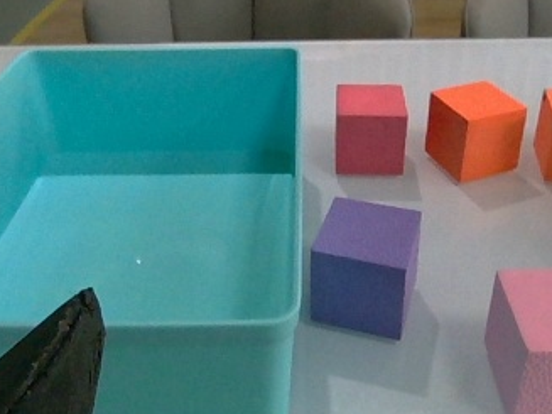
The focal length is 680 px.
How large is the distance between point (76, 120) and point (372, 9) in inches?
18.04

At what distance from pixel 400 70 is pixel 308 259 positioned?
35.9 centimetres

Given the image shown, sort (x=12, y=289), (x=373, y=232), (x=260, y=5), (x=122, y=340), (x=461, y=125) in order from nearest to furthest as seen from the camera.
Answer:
1. (x=122, y=340)
2. (x=373, y=232)
3. (x=12, y=289)
4. (x=461, y=125)
5. (x=260, y=5)

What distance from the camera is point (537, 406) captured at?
14.15 inches

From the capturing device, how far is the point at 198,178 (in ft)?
1.916

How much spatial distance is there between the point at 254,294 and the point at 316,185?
0.140 metres

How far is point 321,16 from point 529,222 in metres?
0.535

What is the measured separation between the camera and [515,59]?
2.549 feet

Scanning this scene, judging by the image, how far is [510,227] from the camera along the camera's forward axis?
0.520m

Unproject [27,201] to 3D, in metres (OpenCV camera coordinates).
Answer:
(-0.204, -0.005, 0.562)

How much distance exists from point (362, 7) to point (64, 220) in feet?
1.751

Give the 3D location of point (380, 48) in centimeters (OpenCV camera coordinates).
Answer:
(12.9, -19.6, 81.5)

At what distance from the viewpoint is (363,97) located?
56.0cm

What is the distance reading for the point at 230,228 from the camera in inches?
20.71

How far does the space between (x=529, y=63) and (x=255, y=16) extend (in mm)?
412

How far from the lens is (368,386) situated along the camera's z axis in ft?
1.318

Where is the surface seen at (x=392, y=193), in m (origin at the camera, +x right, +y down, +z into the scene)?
(0.097, -0.012, 0.560)

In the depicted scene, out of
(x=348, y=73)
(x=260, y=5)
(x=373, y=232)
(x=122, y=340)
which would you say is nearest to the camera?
(x=122, y=340)

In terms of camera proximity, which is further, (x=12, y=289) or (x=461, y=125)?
(x=461, y=125)

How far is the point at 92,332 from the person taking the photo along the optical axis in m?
0.099

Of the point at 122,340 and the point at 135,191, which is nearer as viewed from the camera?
the point at 122,340

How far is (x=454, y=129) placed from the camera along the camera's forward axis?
548 mm

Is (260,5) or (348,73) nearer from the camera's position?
(348,73)
